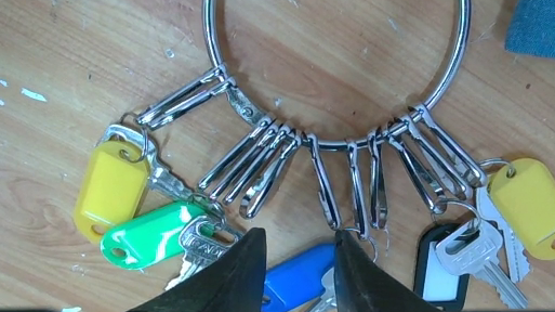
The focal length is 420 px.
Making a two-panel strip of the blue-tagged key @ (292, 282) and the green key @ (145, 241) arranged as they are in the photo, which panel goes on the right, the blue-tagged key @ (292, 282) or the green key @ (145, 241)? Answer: The blue-tagged key
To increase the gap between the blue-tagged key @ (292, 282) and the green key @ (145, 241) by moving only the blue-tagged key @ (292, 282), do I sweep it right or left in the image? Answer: Right
